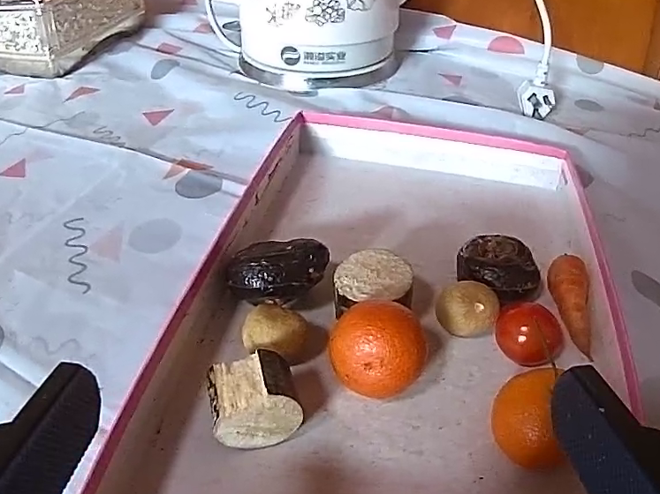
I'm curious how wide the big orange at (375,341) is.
The real width of the big orange at (375,341) is roughly 3.8 cm.

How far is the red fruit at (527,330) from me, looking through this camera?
The z-distance from the camera to the red fruit at (527,330) is 22.1 cm.

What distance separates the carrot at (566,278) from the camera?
Along the camera's viewing axis, the carrot at (566,278) is 25.4 cm out.

